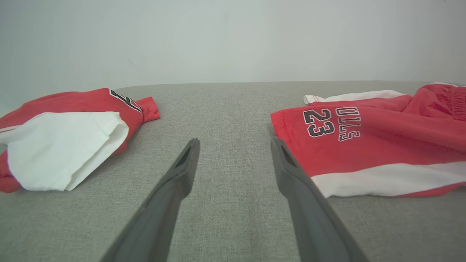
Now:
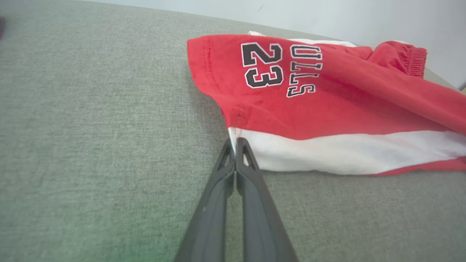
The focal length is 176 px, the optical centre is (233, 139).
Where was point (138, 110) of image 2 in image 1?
[248, 158]
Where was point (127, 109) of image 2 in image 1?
[242, 157]
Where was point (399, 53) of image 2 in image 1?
[438, 95]
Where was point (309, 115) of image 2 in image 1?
[361, 156]
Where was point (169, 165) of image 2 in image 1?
[273, 190]
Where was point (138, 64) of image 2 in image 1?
[240, 128]
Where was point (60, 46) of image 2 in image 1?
[194, 120]
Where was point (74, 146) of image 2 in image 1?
[222, 179]
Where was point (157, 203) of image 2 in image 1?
[271, 210]
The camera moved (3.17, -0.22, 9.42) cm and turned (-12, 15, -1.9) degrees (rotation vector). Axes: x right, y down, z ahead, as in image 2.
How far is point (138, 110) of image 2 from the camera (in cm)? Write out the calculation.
In image 1: (248, 158)
Lens distortion: small
Without the rotation = (248, 158) rotated by (12, -15, 1.9) degrees = (201, 121)
Parallax in x = 201 - 138 = 63 px
Pixels from centre = 201 - 233 = -32 px
Depth = (focal length × move right - pixels from centre × move ahead) / parallax = (176 × 3.17 - (-32) × 9.42) / 63 = (557.92 - (-301.44)) / 63 = 859.36 / 63 = 13.6 cm
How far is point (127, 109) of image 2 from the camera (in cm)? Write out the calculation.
In image 1: (242, 157)
Lens distortion: small
Without the rotation = (242, 157) rotated by (12, -15, 1.9) degrees = (195, 119)
Parallax in x = 195 - 127 = 68 px
Pixels from centre = 195 - 233 = -38 px
Depth = (focal length × move right - pixels from centre × move ahead) / parallax = (176 × 3.17 - (-38) × 9.42) / 68 = (557.92 - (-357.96)) / 68 = 915.88 / 68 = 13.5 cm
